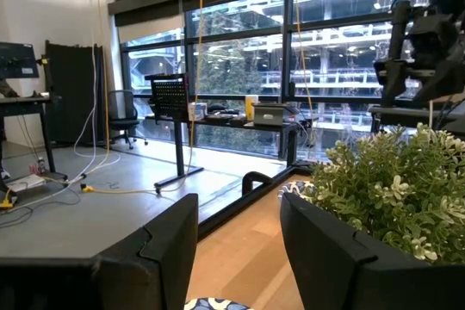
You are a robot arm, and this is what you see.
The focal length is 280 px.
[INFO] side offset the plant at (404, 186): right by 15 cm
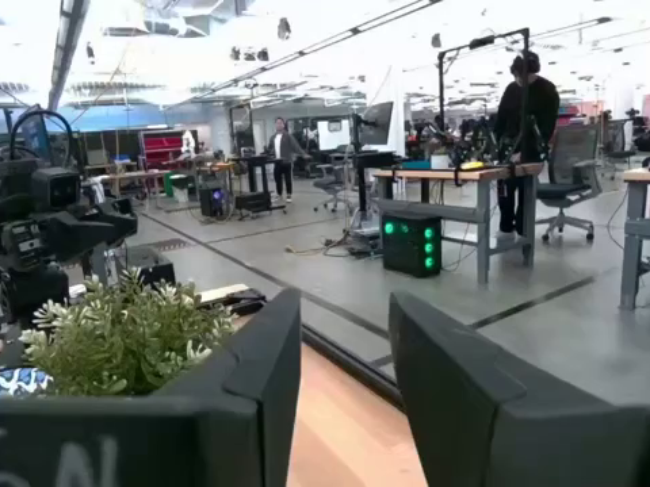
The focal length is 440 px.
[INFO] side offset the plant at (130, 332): left by 12 cm
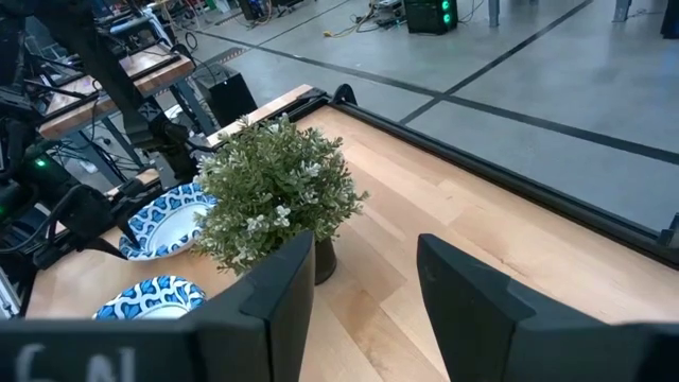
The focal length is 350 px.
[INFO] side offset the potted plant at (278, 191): left by 7 cm
